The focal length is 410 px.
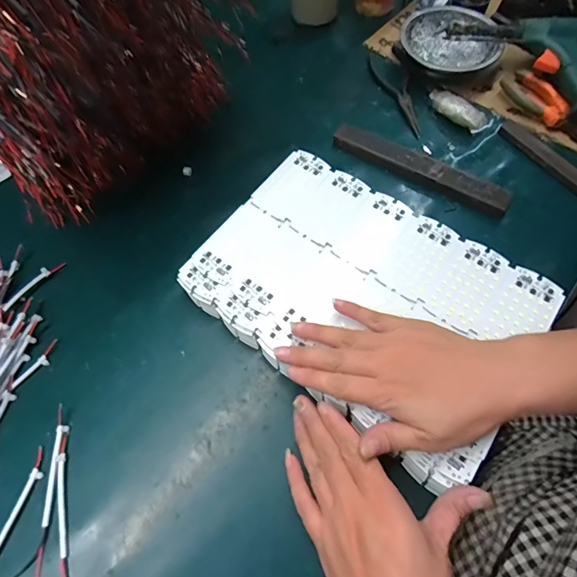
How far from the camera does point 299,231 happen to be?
0.405 metres

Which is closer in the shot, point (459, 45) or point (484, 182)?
point (484, 182)

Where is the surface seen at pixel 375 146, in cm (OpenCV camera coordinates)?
(10.2, -16.7, 47.8)

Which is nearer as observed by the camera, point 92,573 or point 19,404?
point 92,573

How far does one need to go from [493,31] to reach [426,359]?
448 millimetres

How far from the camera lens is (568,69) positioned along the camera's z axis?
49.0 centimetres

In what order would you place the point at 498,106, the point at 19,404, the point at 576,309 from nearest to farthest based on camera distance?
1. the point at 19,404
2. the point at 498,106
3. the point at 576,309

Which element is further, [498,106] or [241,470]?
[498,106]

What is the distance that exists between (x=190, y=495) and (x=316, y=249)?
0.241 metres

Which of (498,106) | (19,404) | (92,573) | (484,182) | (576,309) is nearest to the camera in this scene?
(92,573)

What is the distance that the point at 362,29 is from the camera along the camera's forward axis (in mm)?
619

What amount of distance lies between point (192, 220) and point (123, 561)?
318mm

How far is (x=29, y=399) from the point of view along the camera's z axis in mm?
361

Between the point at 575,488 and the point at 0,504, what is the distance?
0.453 m

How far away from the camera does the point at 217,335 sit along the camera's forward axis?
0.393m

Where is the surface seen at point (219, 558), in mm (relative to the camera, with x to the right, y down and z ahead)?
(-53, 207, 313)

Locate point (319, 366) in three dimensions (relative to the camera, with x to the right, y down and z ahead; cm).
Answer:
(2.5, 6.3, 33.0)

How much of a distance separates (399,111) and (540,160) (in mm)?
176

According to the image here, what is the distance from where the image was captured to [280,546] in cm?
31.3

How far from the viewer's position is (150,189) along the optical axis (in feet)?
1.543

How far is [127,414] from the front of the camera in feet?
1.165

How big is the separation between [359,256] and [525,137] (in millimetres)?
294

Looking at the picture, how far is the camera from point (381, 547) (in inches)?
10.50
